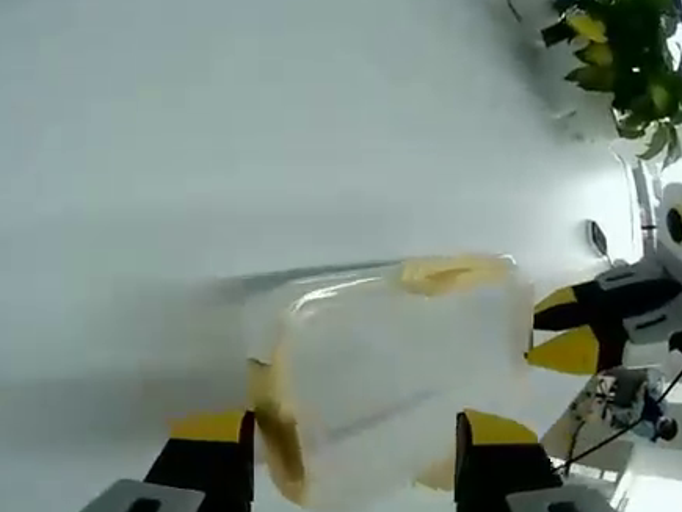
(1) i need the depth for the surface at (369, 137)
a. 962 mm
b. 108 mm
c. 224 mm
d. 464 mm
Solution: c.
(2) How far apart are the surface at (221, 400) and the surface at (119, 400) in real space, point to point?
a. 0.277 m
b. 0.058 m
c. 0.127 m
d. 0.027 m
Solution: b.
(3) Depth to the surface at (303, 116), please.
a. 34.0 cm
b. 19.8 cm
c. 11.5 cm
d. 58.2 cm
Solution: b.
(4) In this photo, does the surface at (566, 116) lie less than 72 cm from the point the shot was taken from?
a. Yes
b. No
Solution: a.
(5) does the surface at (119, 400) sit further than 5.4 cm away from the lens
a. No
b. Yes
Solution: b.
